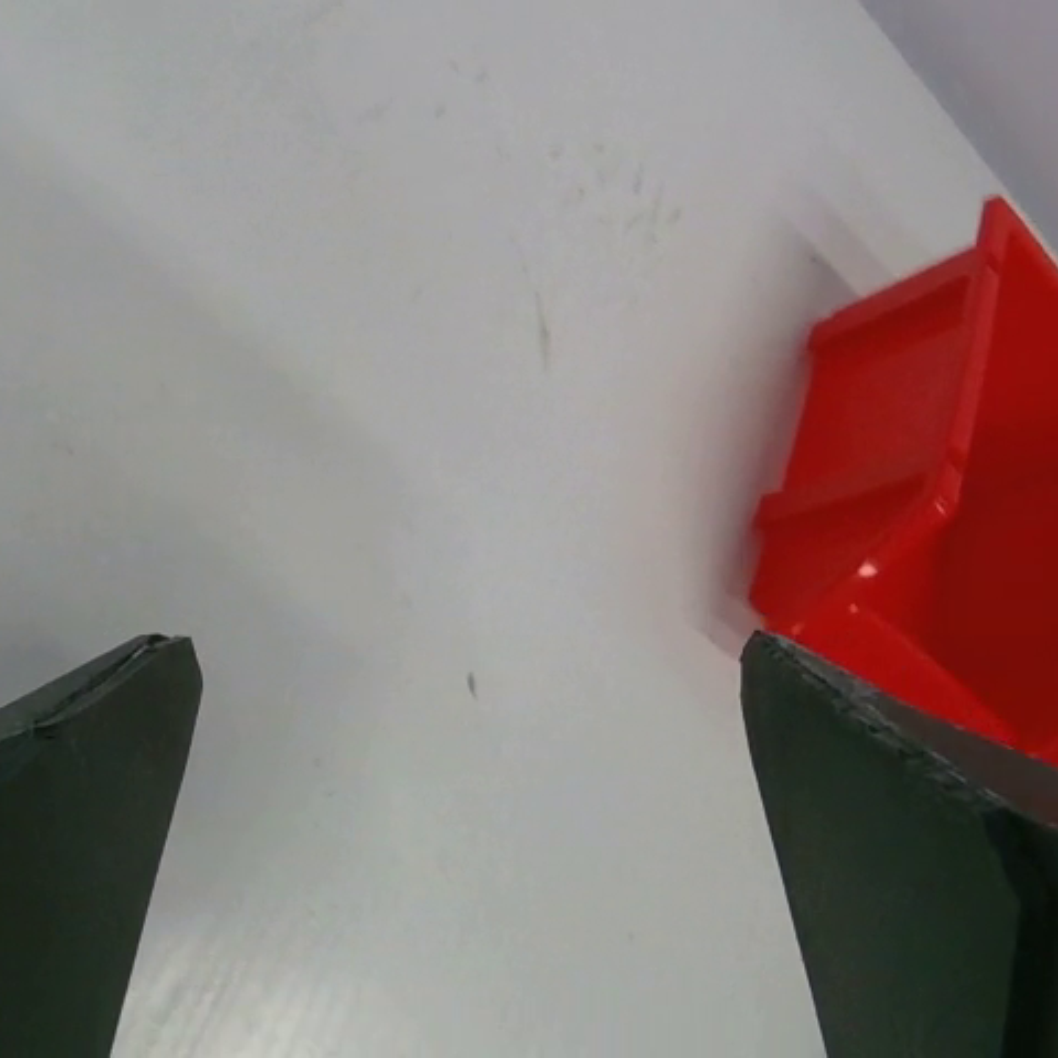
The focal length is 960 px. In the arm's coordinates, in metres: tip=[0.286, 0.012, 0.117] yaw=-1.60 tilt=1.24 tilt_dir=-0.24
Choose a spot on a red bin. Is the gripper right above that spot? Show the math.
Red bin: at (1028, 560)
Spot straight below the gripper: (247, 719)
Gap right in the picture ≈ 0.302 m
Gap up in the picture ≈ 0.080 m
Picture right, in the arm's axes = (cos(yaw), sin(yaw)) = (cos(-1.60), sin(-1.60)) = (-0.029, -1.000)
Picture up, in the arm's axes = (-sin(yaw), cos(yaw)) = (1.000, -0.029)
Move = gap right × picture right + gap up × picture up = 0.302 × (-0.029, -1.000) + 0.080 × (1.000, -0.029) = (0.071, -0.304) m
Goal = tip + move = (0.286, 0.012) + (0.071, -0.304) = (0.357, -0.292) m
Length of the move = √(0.071² + (-0.304)²) = 0.312 m
Lined up (within 0.02 m)? 0.312 ≥ 0.02, so no
